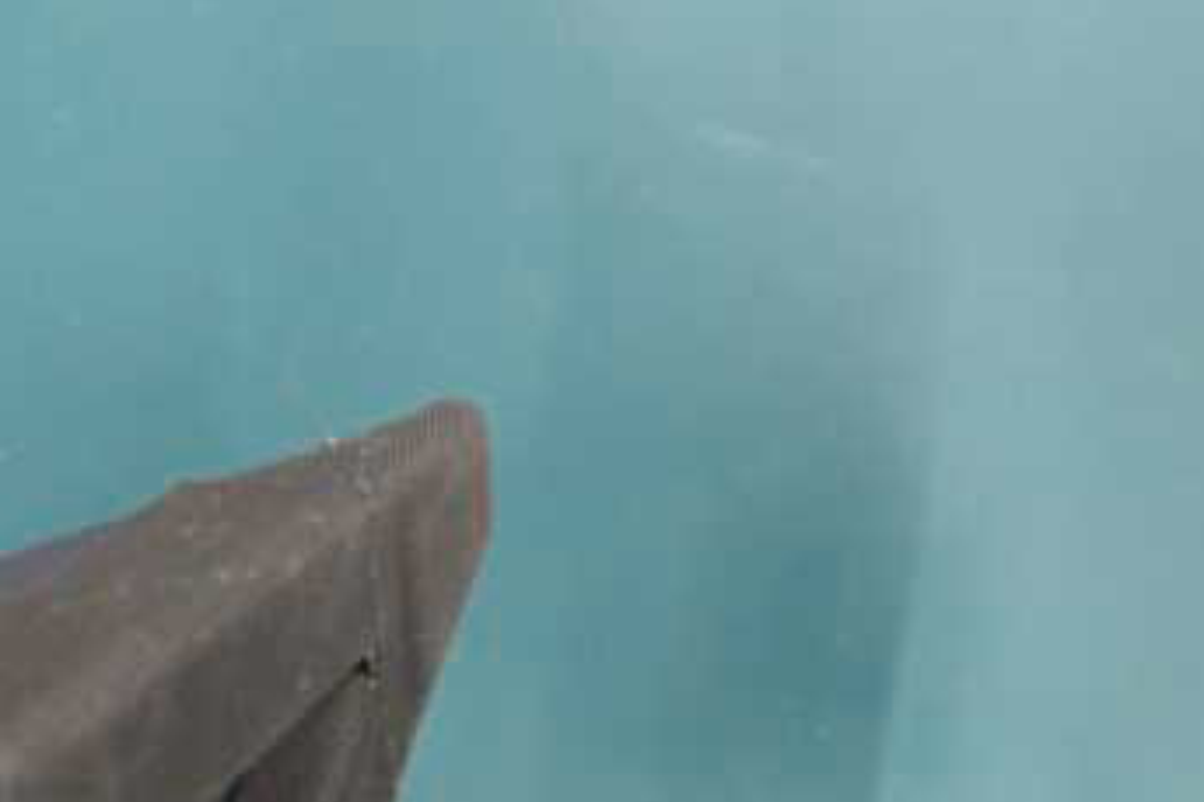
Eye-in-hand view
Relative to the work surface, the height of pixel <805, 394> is 0.00 metres.
